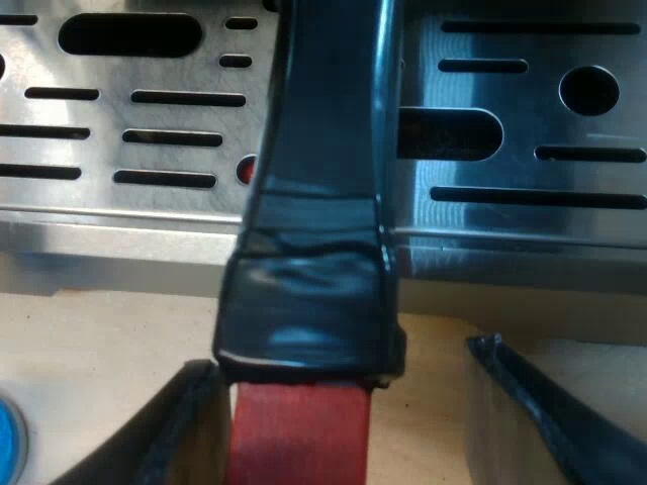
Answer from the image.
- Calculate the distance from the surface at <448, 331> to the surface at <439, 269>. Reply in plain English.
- In the real scene, the surface at <448, 331> and the surface at <439, 269> are separated by 5.4 centimeters, point to point.
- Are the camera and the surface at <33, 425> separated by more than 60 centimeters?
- Nope
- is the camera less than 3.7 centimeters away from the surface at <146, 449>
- Nope
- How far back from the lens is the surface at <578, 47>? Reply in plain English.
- Seen from the camera, the surface at <578, 47> lies at a depth of 21.2 centimeters.
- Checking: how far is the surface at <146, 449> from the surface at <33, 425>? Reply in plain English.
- The 3D distance between the surface at <146, 449> and the surface at <33, 425> comes to 20.2 centimeters.
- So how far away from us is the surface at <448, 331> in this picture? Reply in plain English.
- The estimated depth of the surface at <448, 331> from the camera is 24.6 centimeters.
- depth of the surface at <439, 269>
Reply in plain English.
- The range from the camera to the surface at <439, 269> is 20.0 centimeters.
